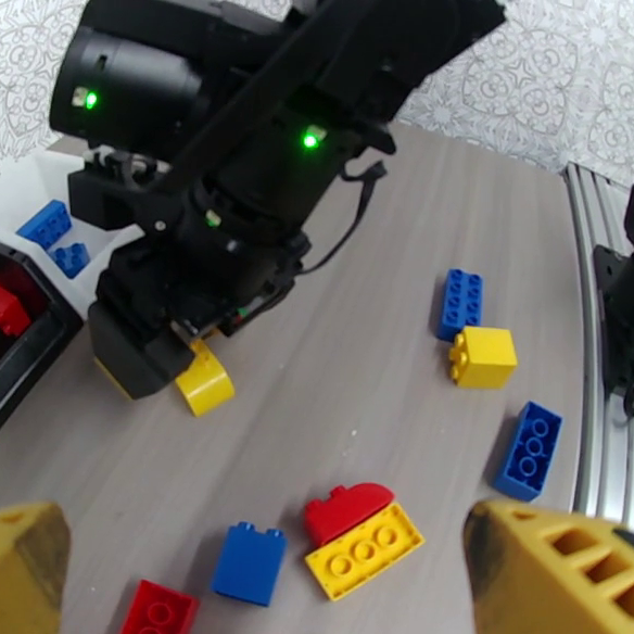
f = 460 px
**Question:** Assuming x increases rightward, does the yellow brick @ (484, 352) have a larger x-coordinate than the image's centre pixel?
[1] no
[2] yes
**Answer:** 2

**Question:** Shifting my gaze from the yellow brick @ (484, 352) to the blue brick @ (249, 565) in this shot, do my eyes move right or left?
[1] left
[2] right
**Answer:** 1

